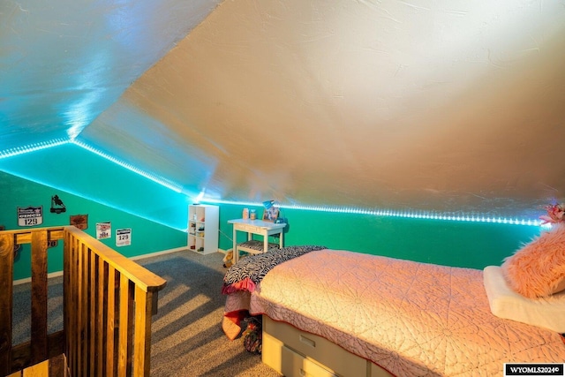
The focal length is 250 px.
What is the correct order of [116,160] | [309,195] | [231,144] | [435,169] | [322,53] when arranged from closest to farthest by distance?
[322,53]
[435,169]
[231,144]
[309,195]
[116,160]

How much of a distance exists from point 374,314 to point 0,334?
239 cm

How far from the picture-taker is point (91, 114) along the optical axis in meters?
2.29

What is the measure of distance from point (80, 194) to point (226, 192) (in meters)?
2.11

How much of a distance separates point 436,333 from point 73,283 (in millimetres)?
2094

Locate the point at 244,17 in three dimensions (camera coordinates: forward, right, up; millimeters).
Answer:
(1059, -164, 729)

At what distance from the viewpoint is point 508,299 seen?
1.09 meters

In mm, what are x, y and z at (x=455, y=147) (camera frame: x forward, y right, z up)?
(1441, 1001, 241)

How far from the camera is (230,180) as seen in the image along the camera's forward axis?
3268 mm

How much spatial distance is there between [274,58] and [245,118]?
62 cm

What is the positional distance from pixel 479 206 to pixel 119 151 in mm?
4153

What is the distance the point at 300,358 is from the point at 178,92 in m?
1.88

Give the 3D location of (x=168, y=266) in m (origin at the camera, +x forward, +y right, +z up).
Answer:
(3.65, -1.68, -1.14)

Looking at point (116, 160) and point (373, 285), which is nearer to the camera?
point (373, 285)

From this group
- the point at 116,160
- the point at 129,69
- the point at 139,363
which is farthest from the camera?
the point at 116,160

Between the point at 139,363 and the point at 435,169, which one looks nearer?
the point at 139,363

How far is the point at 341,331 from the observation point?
1276 millimetres

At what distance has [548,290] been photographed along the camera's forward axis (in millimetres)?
1046

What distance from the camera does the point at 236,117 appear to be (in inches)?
71.4

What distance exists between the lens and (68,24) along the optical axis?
786 mm

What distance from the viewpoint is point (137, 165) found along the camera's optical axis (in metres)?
3.90

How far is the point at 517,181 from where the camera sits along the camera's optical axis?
156 centimetres

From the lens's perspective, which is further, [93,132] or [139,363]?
[93,132]
